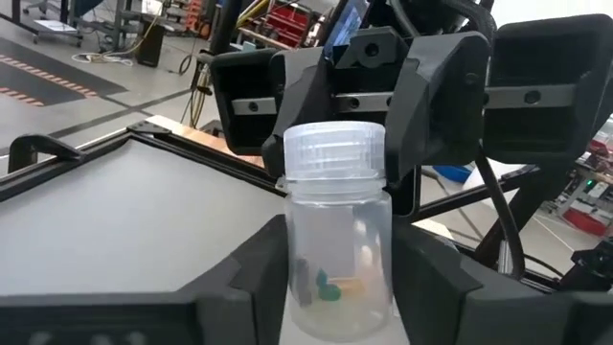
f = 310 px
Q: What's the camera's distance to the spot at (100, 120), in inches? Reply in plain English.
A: The spot at (100, 120) sits 90 inches from the camera.
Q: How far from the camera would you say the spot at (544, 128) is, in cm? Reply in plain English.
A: In camera coordinates, the spot at (544, 128) has a depth of 15 centimetres.
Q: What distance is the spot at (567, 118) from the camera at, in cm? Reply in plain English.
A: Relative to the camera, the spot at (567, 118) sits at a depth of 14 centimetres.
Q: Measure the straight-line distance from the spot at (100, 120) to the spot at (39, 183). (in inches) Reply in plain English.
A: The actual distance between the spot at (100, 120) and the spot at (39, 183) is close to 89 inches.
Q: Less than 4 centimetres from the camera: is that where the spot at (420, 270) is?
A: No
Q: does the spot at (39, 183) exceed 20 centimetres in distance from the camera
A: Yes
